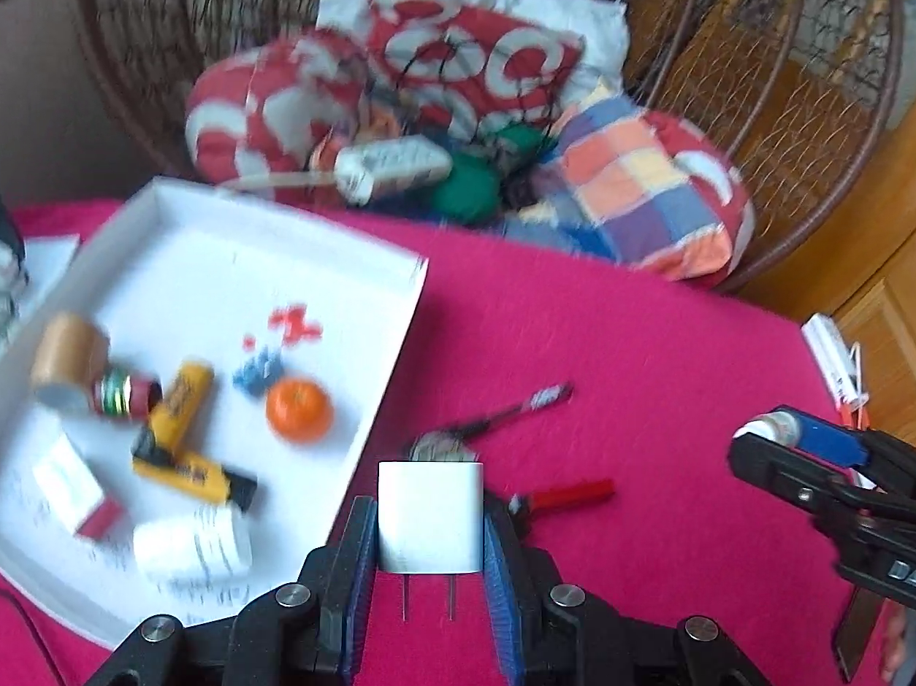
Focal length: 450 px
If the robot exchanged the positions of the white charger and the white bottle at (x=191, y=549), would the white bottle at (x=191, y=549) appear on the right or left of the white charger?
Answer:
right
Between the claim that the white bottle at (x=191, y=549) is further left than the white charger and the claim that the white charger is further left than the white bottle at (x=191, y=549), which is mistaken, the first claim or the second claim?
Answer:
the second claim
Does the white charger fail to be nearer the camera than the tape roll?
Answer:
no
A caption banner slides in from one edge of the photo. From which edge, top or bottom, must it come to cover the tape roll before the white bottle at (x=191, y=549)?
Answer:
top
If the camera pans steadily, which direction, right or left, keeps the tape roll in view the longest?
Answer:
left
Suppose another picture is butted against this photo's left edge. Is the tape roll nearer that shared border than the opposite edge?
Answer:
yes
